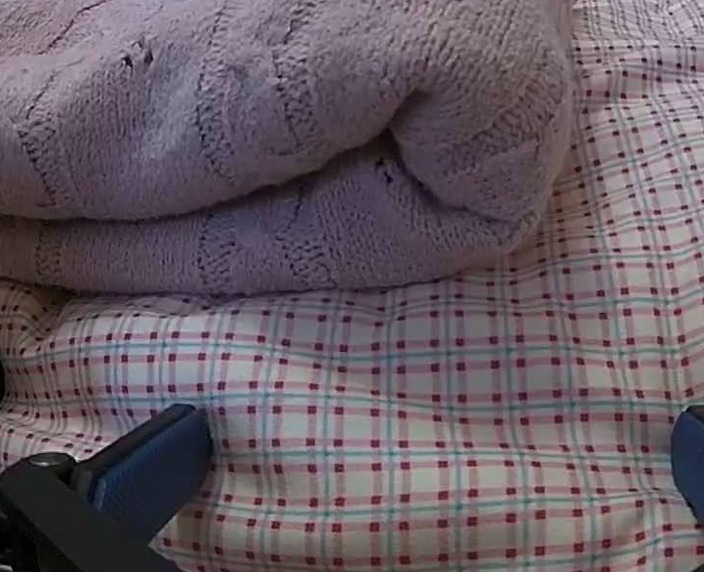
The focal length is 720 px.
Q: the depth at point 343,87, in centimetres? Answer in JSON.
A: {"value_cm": 14.3}
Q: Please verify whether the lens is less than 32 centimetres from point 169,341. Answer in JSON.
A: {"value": true}
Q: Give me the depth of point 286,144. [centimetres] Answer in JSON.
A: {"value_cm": 15.4}
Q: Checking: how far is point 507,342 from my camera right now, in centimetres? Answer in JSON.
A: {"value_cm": 16.6}
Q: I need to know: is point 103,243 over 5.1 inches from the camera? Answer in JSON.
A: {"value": true}
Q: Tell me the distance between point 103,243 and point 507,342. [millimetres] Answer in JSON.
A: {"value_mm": 105}
